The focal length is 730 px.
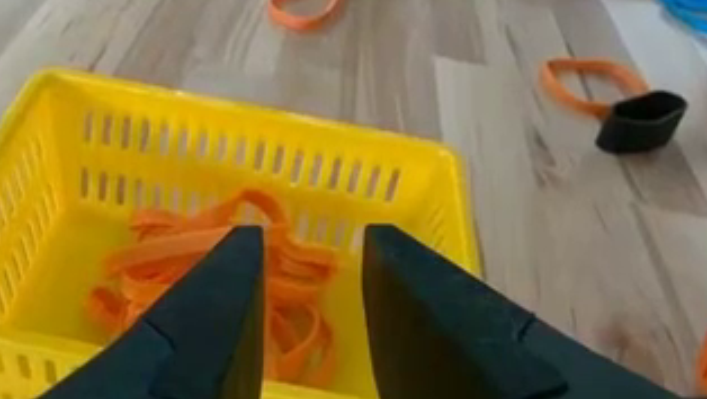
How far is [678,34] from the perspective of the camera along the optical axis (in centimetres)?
52.7

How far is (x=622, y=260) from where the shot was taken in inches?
13.07

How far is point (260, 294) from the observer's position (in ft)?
0.27

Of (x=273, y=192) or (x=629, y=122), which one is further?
(x=629, y=122)

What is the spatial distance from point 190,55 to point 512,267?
0.19 meters

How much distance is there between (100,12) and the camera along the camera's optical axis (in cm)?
38.5

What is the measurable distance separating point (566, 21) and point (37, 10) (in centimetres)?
34.2

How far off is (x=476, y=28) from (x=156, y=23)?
202mm

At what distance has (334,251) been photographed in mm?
280

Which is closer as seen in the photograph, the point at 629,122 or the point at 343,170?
the point at 343,170

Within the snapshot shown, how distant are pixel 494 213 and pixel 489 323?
0.866 ft

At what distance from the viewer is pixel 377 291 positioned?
97 mm

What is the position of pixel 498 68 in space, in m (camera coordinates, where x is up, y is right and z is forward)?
(0.077, 0.083, 0.436)

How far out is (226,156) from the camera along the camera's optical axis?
25.9cm

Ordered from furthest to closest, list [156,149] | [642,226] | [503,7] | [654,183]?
[503,7] → [654,183] → [642,226] → [156,149]

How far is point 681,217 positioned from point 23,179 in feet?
0.97

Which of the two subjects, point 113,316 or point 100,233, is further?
point 100,233

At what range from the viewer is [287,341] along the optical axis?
0.791 ft

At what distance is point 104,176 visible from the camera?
0.26m

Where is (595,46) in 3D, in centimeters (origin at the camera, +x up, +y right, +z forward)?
(9.9, 15.3, 48.4)

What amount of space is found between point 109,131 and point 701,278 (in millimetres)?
254

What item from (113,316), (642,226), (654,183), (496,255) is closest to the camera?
(113,316)

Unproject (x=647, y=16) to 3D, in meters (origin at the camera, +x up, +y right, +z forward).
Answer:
(0.131, 0.207, 0.540)
